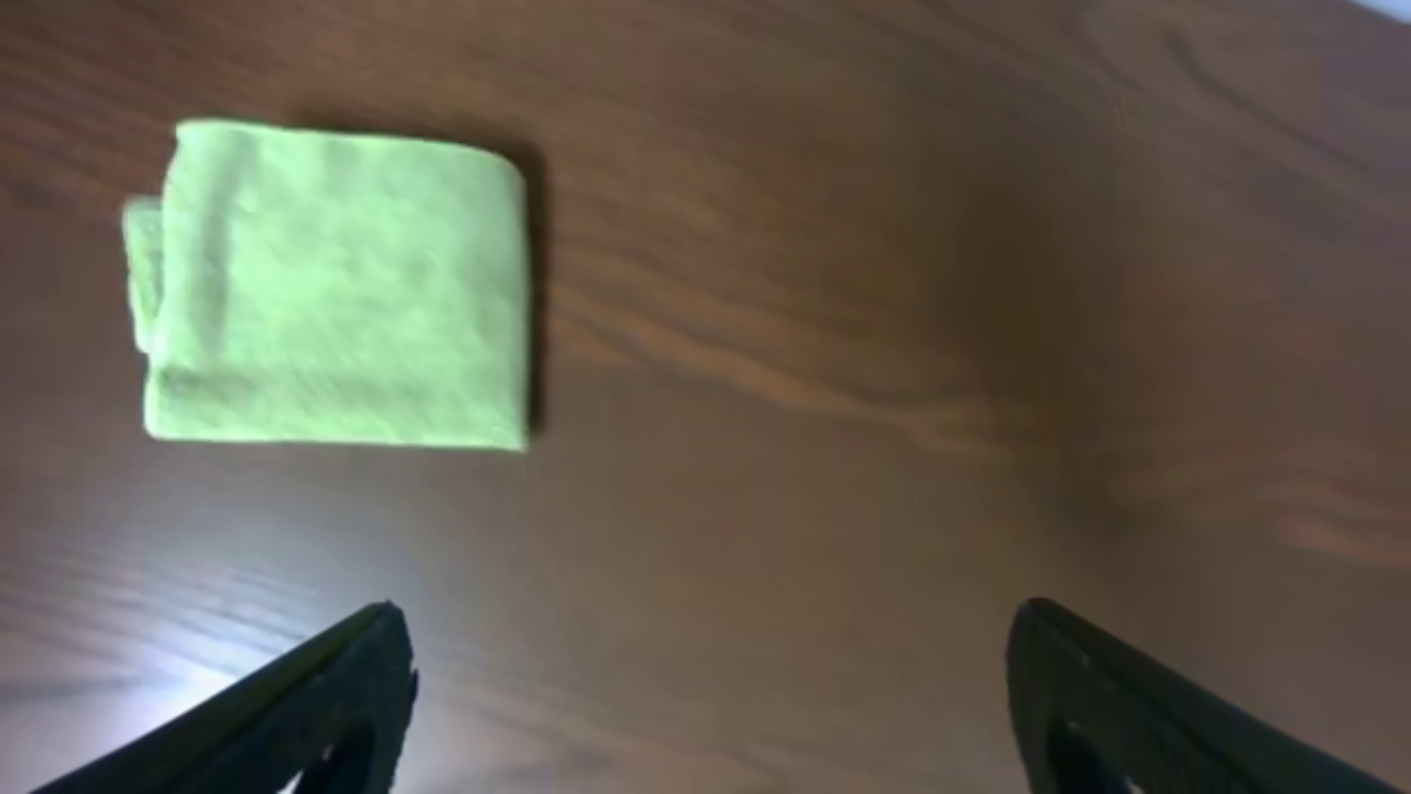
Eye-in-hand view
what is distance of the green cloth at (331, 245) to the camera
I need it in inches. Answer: About 11.1 in from the camera.
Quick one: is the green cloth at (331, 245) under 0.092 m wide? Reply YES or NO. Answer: NO
